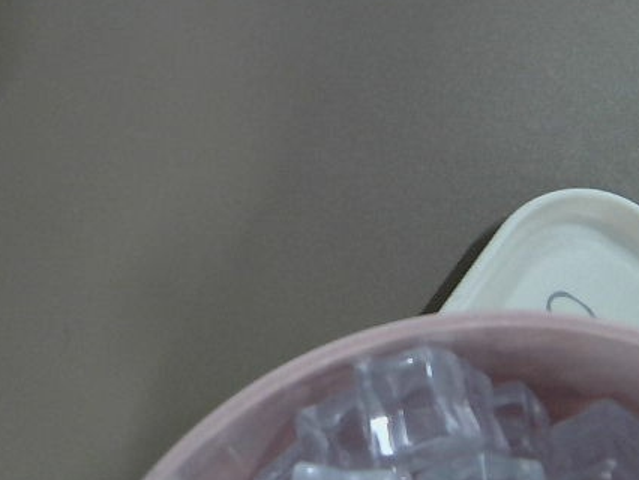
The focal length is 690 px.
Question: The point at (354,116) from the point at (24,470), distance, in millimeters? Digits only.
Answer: 173

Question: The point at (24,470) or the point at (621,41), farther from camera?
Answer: point at (621,41)

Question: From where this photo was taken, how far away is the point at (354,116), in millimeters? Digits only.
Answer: 263

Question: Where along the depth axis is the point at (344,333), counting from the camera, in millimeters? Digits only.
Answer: 248

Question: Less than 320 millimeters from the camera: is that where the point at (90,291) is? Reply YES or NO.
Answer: YES

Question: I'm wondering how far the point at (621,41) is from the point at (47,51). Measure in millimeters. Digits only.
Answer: 222

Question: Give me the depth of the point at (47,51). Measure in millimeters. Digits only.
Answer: 261

